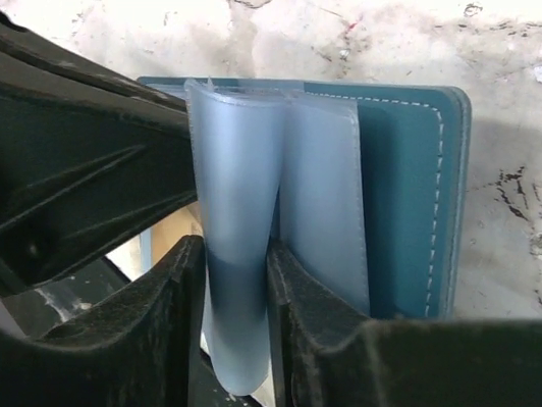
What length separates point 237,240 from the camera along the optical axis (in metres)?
0.123

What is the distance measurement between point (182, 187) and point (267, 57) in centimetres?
5.3

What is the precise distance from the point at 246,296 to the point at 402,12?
0.091 metres

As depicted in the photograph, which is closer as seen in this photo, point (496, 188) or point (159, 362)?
point (159, 362)

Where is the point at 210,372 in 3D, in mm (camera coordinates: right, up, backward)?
(-28, -78, -205)

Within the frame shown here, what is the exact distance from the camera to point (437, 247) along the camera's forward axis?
3.33 inches

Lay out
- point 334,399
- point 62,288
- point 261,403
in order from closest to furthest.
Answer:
1. point 334,399
2. point 261,403
3. point 62,288

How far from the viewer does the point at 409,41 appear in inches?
4.71

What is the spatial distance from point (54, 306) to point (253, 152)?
9.65 inches

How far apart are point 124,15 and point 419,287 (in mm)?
173

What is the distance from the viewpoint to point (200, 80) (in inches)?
6.69

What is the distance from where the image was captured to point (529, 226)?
0.111 m

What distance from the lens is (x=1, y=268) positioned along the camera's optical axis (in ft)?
0.392

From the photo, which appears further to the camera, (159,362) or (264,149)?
(264,149)

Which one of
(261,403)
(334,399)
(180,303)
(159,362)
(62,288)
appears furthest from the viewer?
(62,288)

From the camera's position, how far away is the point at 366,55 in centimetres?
12.8

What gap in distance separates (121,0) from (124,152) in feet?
0.347

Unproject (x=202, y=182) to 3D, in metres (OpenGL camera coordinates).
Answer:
(-0.019, 0.006, -0.122)

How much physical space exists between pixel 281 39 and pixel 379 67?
1.43 inches

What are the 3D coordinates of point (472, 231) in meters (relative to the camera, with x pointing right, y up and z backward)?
(0.053, -0.007, -0.120)

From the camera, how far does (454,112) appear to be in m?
0.076

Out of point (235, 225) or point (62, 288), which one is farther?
point (62, 288)

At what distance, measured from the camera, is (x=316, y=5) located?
134 mm
